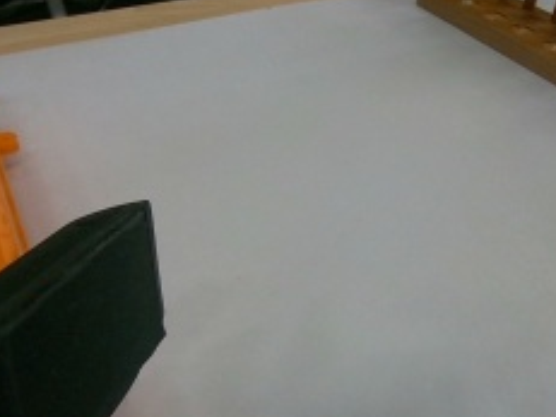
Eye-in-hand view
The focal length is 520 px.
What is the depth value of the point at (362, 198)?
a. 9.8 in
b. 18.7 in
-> a
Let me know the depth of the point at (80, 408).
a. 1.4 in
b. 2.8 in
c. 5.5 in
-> b
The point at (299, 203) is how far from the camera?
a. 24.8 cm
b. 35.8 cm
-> a
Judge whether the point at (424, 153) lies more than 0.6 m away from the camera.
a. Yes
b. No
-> b
